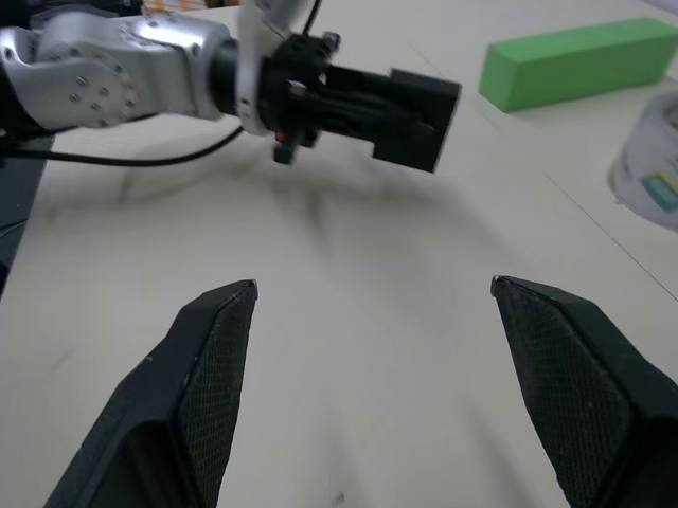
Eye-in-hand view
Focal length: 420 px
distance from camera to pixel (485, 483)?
about 0.172 m
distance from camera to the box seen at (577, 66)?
about 0.387 m
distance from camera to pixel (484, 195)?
about 0.314 m
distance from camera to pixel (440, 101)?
about 0.234 m
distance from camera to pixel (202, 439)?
about 0.066 m
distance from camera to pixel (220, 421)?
about 0.075 m
